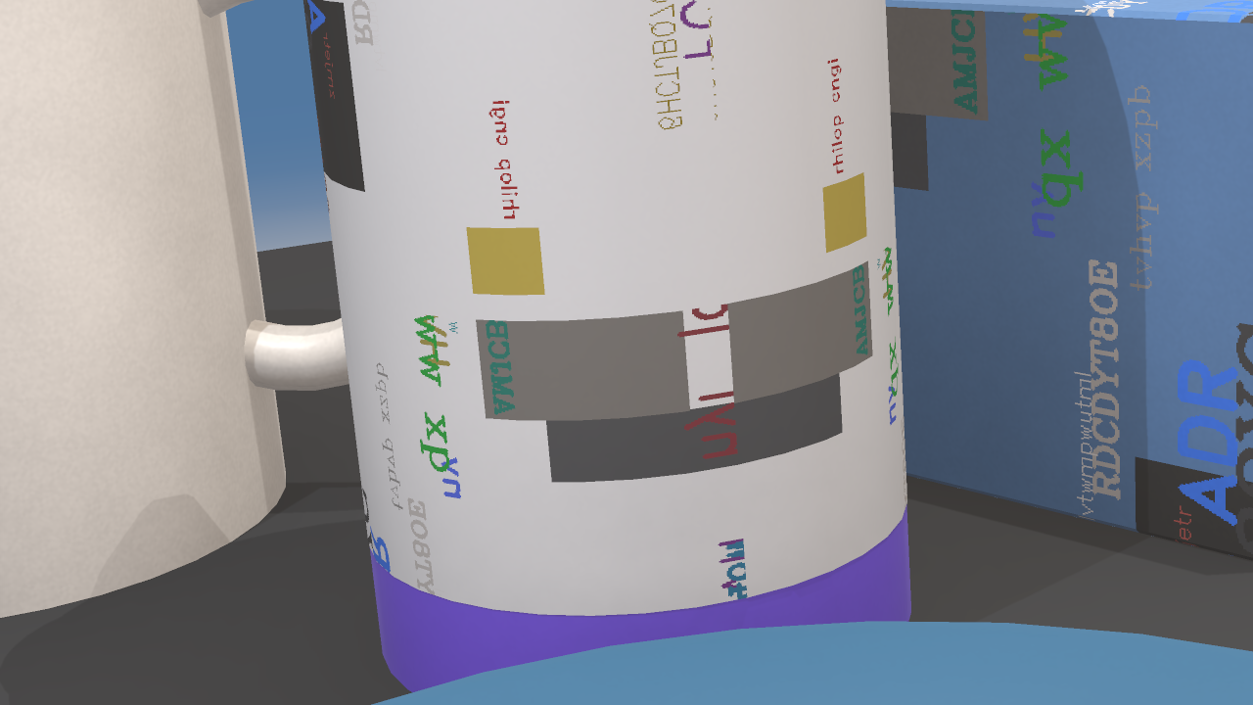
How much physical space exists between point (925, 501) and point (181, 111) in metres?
0.121

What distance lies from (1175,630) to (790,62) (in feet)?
0.287

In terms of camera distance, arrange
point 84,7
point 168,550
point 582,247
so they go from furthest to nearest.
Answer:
point 168,550
point 84,7
point 582,247

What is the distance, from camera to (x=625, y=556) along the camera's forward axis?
0.239 meters

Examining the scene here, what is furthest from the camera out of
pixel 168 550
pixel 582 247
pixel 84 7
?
pixel 168 550

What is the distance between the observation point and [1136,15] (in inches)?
10.67

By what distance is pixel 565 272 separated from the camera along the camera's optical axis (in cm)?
23.0

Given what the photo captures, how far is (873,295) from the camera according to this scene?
0.814 feet

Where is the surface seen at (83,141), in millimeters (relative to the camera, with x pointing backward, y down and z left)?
(-286, -28, 73)

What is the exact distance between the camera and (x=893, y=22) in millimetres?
300

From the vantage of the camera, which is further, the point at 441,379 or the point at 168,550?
the point at 168,550

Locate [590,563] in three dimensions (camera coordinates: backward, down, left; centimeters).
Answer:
(-23.9, 2.4, 0.4)

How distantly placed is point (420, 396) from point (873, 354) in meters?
0.053

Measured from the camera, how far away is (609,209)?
22.7cm

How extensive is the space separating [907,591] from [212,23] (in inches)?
5.14

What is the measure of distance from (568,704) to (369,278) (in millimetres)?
57

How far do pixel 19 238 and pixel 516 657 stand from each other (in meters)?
0.093

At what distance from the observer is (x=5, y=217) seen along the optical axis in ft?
0.926

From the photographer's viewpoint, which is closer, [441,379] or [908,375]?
[441,379]

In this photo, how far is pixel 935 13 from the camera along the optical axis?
0.965 ft

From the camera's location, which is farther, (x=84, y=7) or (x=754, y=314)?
(x=84, y=7)

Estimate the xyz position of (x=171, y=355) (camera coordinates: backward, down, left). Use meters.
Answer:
(-0.302, 0.000, 0.065)

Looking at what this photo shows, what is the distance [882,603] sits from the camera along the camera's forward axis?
258 mm
